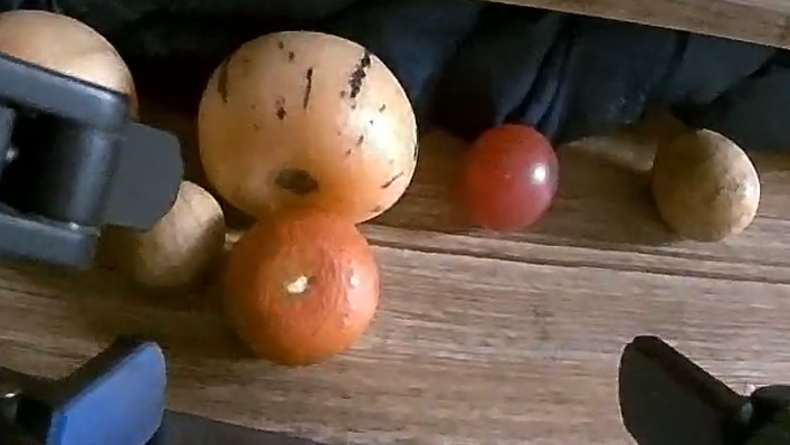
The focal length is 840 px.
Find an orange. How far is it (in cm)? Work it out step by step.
Location: (300, 284)
Edge pixels: (230, 321), (371, 250)
Size in pixels = √((371 − 230)² + (321 − 250)²) = 158 px
Real size ≈ 3.3 cm
Distance from the camera = focal length × real size ÷ size in pixels = 840 × 3.3 ÷ 158 = 17.5 cm
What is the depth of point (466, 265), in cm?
19.9
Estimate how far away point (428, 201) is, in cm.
20.8
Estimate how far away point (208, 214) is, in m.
0.177
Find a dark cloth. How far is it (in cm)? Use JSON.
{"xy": [473, 67], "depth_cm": 20.2}
